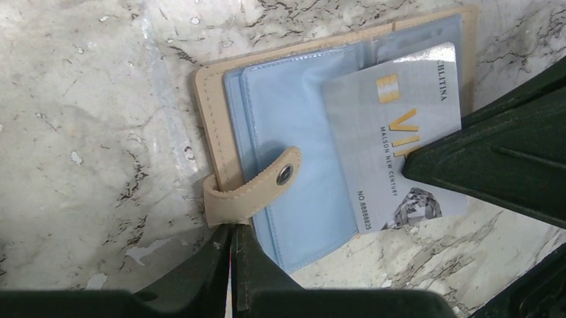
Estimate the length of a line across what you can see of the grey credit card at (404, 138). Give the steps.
Physical span ~ 5.4 cm
Edge pixels: (339, 153), (460, 126)
Apparent span = sqrt((460 - 339)**2 + (153 - 126)**2) = 124 px
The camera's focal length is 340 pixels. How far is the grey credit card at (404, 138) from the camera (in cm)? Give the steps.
Depth = focal length * physical span / apparent span = 340 * 5.4 / 124 = 14.8 cm
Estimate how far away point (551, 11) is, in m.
0.218
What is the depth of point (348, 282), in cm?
19.8
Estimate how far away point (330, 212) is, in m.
0.166
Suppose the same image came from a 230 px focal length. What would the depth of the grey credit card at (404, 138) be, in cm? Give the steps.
Depth = focal length * physical span / apparent span = 230 * 5.4 / 124 = 10.0 cm
